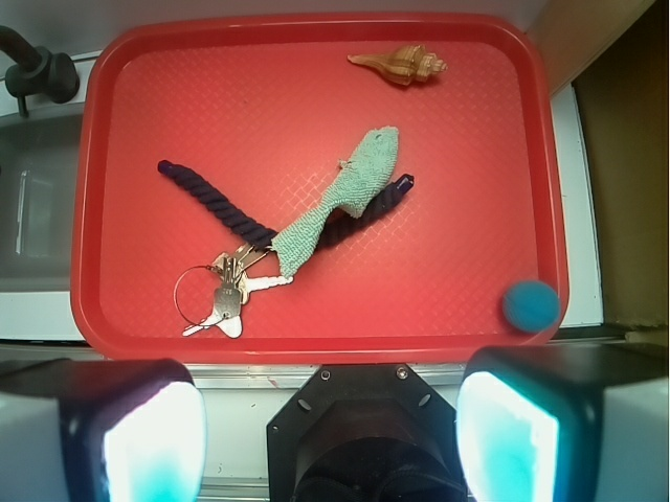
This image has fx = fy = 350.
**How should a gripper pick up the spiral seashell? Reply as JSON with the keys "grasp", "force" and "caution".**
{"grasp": "close the fingers across the wide middle of the shell", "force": "gentle", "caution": "avoid squeezing the thin pointed end, which could snap"}

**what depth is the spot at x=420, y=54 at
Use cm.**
29.0

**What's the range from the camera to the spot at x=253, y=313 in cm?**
28.4

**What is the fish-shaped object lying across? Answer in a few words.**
A dark twisted rope.

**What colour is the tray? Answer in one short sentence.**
The tray is red.

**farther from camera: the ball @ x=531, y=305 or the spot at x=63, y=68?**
spot at x=63, y=68

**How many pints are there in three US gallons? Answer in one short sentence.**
There are 24 US pints in three US gallons.

